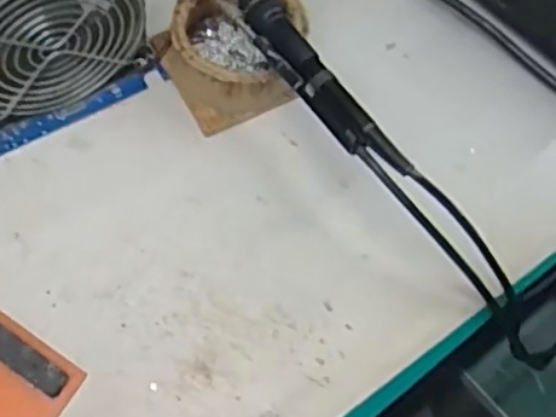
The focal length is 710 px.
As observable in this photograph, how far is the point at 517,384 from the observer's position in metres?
0.695

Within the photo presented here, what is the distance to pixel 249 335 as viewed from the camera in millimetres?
405

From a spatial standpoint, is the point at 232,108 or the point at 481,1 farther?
the point at 481,1

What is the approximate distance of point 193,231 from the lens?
428mm

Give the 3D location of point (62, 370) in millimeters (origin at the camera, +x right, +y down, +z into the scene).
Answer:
(-116, 87, 379)

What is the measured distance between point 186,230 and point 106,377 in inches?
3.81

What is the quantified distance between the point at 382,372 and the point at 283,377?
0.055m

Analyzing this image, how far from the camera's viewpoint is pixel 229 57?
0.462m

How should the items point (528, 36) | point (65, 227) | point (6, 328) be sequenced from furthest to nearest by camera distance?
point (528, 36) > point (65, 227) > point (6, 328)

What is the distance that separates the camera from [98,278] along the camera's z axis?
0.408m

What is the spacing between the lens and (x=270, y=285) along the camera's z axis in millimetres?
418

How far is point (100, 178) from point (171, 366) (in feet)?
0.406

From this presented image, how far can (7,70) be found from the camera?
0.386 m

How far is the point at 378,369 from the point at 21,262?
8.33 inches

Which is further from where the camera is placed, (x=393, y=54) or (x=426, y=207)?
(x=393, y=54)

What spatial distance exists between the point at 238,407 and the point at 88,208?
14.6cm

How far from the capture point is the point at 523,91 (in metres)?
0.475

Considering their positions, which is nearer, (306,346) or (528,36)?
(306,346)

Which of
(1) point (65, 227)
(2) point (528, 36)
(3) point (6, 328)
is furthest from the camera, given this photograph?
(2) point (528, 36)

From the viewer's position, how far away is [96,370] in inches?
15.16

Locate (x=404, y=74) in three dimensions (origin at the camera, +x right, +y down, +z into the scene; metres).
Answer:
(0.086, -0.093, 0.496)

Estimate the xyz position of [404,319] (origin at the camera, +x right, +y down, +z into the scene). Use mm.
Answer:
(70, 62, 420)

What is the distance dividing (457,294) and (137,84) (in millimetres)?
236
